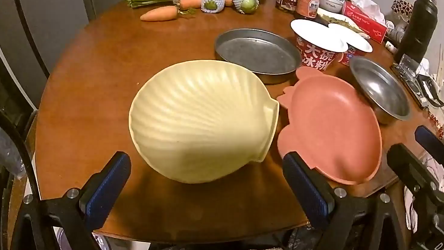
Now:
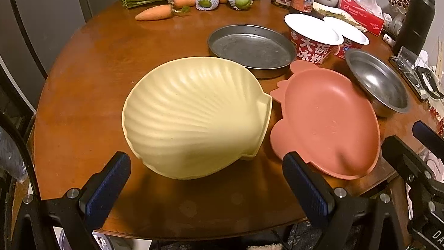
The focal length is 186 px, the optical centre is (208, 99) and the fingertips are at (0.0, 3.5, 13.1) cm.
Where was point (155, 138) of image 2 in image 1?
[161, 141]
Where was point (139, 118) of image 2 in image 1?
[145, 120]
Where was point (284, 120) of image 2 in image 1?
[290, 126]
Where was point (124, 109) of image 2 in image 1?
[131, 111]
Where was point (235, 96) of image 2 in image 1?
[242, 100]
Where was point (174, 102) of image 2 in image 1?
[180, 105]
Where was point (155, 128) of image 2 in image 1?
[161, 131]
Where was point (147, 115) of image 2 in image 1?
[153, 118]
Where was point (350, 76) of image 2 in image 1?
[353, 83]
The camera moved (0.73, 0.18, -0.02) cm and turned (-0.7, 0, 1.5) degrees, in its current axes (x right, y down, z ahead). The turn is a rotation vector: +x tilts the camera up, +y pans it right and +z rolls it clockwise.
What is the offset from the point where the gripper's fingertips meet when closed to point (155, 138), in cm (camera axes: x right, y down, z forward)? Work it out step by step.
Same point in image 1: (161, 141)
Lens distortion: small
With the camera's turn undone = (161, 141) rotated by (0.7, 0, -1.5) degrees = (162, 140)
Disparity in x = 162 - 155 = 7 px, too small to triangulate
Depth ~ 17.0 cm
Right of the camera ~ -5.1 cm
Down from the camera ~ 3.7 cm
From the fingertips = (right, down, depth) - fingertips = (-5.1, 3.7, 17.0) - (0.0, 3.5, 13.1) = (-5.1, 0.2, 3.9) cm
Between the fingers? no
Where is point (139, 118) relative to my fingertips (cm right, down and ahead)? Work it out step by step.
Same point in image 1: (145, 120)
Lens distortion: small
With the camera's turn undone = (145, 120) rotated by (0.7, 0, -1.5) degrees = (146, 119)
Disparity in x = 146 - 139 = 7 px, too small to triangulate
Depth ~ 17.5 cm
Right of the camera ~ -6.9 cm
Down from the camera ~ 1.8 cm
From the fingertips = (right, down, depth) - fingertips = (-6.9, 1.8, 17.5) - (0.0, 3.5, 13.1) = (-6.9, -1.7, 4.4) cm
Between the fingers? no
